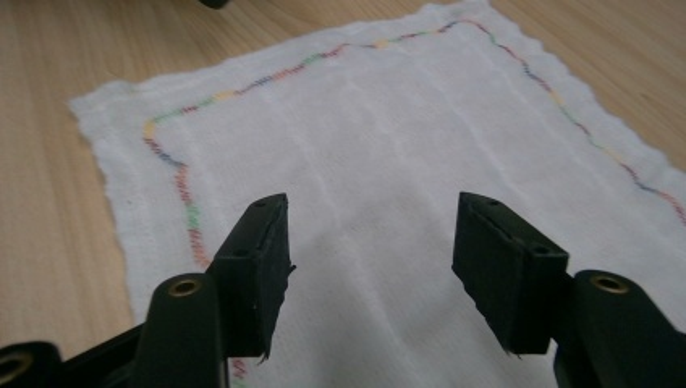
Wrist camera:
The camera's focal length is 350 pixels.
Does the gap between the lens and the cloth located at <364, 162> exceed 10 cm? Yes
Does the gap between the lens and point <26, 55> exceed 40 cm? No
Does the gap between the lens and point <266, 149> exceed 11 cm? Yes
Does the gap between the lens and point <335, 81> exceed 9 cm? Yes
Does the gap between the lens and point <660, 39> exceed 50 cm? No
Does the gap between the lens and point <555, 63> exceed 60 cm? No
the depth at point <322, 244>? Around 15.7 cm
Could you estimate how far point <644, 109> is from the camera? Around 22.6 cm
